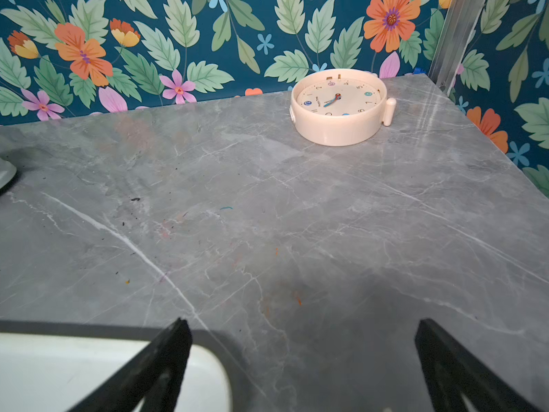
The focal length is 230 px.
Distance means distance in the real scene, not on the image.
what is distance between the point at (391, 194) and the point at (70, 320)
11.6 in
Tell me the distance from the viewpoint to the point at (174, 15).
14.0 in
What is the depth value of the point at (391, 194)?
8.8 in
Between the point at (179, 33) and the point at (174, 15), how far is it?
0.8 in
What's the z-distance of the point at (545, 111) from the camera?
9.2 in
3 in: is the point at (70, 320) farther than that from the camera? (yes/no)
yes
Does the point at (179, 33) lie farther from the camera than the point at (275, 297)? (yes/no)
yes
What's the 3D distance the point at (275, 297) to the point at (208, 306)?
2.1 in
